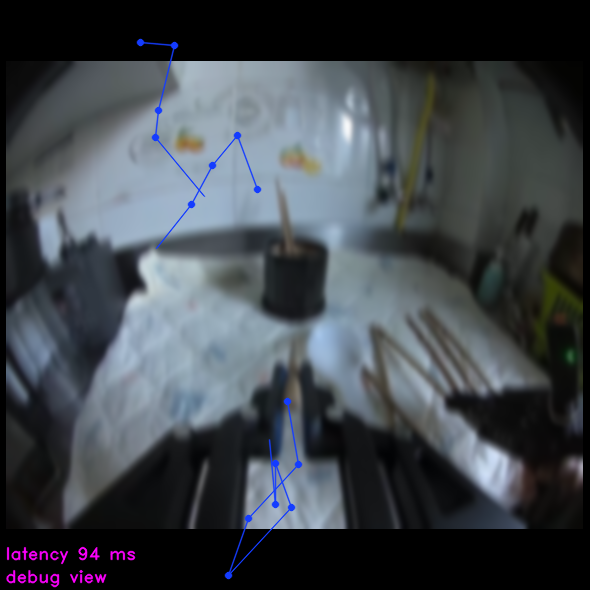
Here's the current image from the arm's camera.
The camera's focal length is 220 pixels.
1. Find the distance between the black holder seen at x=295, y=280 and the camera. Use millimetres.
326 millimeters
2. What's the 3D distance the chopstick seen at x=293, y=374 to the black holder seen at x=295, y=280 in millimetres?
222 millimeters
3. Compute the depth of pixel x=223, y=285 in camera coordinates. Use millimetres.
453 millimeters
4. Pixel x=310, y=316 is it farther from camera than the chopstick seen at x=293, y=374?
yes
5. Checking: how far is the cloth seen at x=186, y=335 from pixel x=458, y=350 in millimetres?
441 millimeters
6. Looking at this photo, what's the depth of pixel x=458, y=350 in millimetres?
291 millimeters
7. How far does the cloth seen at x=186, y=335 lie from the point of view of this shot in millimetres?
314 millimeters
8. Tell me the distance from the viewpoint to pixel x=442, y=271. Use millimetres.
548 millimeters
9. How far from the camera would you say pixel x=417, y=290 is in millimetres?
474 millimeters
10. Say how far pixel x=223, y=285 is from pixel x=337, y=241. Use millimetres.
292 millimeters
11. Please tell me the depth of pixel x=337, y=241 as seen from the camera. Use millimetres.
519 millimeters
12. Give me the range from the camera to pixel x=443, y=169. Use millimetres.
502 millimeters
